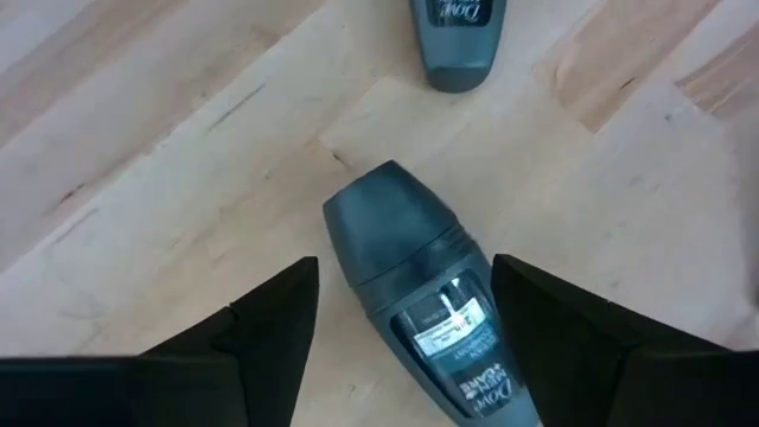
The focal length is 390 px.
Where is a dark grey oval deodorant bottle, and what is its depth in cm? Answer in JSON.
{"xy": [459, 24], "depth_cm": 15.6}
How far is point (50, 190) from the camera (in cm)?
16.0
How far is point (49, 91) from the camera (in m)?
0.167
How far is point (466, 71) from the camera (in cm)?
16.1
